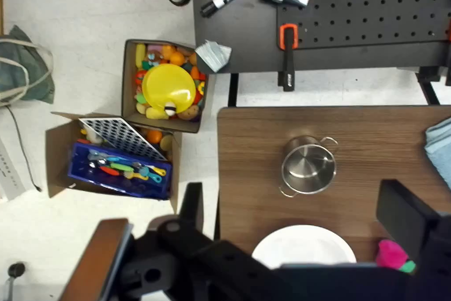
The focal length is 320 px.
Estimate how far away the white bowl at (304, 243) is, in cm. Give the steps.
Physical span ≈ 18.6 cm
Edge pixels: (254, 248), (346, 242)
Span in the image = √((346 - 254)² + (248 - 242)²) = 92 px
Depth = focal length × physical span / span in the image = 320 × 18.6 / 92 = 64.7 cm
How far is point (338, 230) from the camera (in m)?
0.702
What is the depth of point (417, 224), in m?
0.128
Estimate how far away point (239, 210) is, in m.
0.713
